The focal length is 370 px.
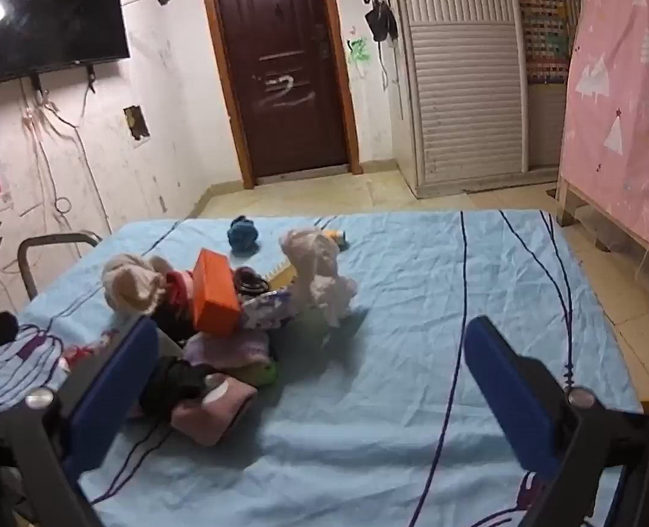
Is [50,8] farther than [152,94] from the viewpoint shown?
No

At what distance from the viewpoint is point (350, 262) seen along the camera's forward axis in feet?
1.164

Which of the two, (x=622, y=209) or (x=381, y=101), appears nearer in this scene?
(x=622, y=209)

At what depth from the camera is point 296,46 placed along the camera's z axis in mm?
2340

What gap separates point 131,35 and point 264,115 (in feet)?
3.887

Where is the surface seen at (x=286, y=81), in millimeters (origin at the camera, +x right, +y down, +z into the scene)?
(-270, -1311, 2470)

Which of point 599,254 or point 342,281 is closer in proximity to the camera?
point 342,281

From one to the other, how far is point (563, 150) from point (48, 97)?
7.474 ft

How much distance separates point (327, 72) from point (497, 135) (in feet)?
4.213

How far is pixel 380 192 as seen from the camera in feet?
7.849

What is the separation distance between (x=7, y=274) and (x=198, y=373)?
3.637ft

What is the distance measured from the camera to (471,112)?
6.322 feet

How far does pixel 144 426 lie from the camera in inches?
8.19

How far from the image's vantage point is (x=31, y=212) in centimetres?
97.7

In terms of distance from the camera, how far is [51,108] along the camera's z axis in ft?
3.417

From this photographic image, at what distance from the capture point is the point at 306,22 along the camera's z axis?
2250mm

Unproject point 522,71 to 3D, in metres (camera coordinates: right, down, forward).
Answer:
(1.202, -1.097, 1.774)
